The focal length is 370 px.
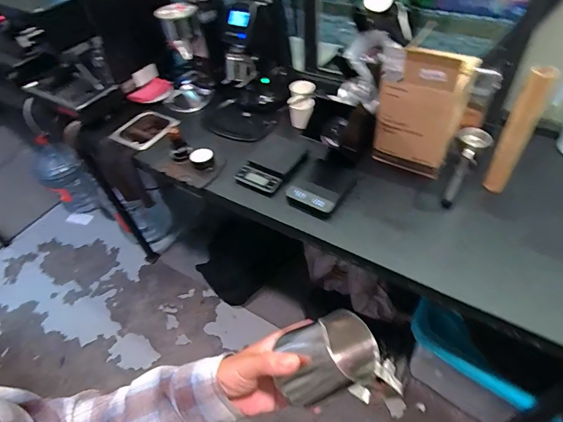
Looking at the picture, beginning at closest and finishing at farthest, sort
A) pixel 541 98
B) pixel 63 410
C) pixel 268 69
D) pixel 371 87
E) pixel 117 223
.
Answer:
pixel 63 410 → pixel 541 98 → pixel 371 87 → pixel 268 69 → pixel 117 223

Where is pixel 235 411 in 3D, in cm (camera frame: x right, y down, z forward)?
(-5.0, 22.0, 40.4)

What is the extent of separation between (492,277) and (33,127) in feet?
4.880

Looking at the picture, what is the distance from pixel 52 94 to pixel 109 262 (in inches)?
42.41

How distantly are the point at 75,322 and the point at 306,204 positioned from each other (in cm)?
148.1

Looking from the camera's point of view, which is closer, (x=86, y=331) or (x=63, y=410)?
(x=63, y=410)

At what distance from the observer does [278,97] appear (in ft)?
4.005

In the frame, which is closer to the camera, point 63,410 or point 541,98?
point 63,410

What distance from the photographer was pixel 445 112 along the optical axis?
0.840m

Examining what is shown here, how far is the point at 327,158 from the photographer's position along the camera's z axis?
1020mm

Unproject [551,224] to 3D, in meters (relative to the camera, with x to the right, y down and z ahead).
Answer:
(0.624, 0.031, 0.844)

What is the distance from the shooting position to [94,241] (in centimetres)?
209.1

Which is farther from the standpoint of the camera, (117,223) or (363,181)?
(117,223)

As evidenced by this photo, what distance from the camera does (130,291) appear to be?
1.882 metres

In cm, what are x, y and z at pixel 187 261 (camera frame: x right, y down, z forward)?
(-50.0, 27.0, 197.3)

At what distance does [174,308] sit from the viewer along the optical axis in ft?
5.980

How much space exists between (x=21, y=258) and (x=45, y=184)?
43.1 centimetres

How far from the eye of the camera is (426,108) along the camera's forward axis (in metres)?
0.851

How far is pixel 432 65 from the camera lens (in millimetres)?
763

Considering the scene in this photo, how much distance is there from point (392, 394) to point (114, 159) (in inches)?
53.12

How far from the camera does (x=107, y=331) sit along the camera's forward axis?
1.746 m

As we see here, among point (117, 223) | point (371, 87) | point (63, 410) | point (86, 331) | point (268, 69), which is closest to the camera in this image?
point (63, 410)

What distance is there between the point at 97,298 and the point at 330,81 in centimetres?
153.6
